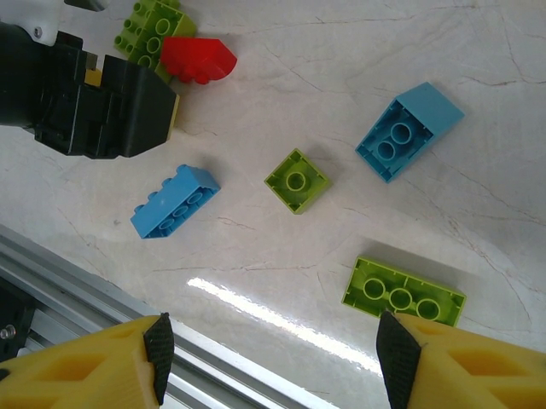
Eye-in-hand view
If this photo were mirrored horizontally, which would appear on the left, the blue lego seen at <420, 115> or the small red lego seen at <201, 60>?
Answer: the blue lego
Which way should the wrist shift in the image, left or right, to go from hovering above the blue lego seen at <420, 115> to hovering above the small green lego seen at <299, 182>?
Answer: left
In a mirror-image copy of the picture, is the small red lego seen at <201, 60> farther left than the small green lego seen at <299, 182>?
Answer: no
